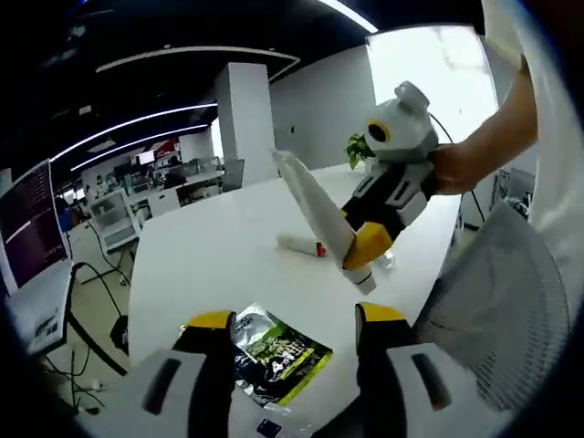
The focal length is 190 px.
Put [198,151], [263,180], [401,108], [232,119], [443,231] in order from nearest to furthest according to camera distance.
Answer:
[401,108]
[443,231]
[232,119]
[263,180]
[198,151]

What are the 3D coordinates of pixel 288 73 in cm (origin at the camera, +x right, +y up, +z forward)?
(-12.9, 296.5, 310.0)

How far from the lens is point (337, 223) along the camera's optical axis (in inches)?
6.00

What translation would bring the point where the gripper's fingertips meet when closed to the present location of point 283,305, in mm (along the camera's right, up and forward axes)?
(-17, -94, 174)

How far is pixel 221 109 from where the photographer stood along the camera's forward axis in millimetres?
2814

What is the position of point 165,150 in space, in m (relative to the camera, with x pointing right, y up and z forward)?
(-3.779, 2.009, 4.419)

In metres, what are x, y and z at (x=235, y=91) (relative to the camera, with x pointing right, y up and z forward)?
(-0.945, 2.028, 2.474)

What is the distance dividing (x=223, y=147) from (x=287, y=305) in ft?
11.350

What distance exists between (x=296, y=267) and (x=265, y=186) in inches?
34.64

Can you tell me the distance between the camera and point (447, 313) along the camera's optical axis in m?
0.200

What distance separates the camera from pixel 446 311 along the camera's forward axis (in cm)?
20.4

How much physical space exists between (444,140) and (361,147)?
1.593 meters

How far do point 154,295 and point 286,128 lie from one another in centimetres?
388.1

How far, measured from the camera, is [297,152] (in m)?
3.631

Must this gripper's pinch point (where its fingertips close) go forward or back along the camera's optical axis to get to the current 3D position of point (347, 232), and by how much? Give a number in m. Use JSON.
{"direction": "forward", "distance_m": 0.034}

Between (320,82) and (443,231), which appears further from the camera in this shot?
(320,82)

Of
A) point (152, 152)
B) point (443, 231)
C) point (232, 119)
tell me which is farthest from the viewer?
point (152, 152)

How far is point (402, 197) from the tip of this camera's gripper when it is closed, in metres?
0.126

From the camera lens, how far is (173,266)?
426 millimetres

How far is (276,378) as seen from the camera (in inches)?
6.89

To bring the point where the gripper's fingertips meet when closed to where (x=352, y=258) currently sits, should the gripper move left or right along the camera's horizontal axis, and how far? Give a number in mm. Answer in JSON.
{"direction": "right", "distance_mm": 52}

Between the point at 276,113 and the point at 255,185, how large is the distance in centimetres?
325.0

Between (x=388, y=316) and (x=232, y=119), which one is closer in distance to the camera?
(x=388, y=316)

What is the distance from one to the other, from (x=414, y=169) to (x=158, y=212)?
8.454 ft

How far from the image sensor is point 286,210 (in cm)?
72.7

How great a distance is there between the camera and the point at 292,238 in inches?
17.65

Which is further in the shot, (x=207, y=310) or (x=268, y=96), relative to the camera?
(x=268, y=96)
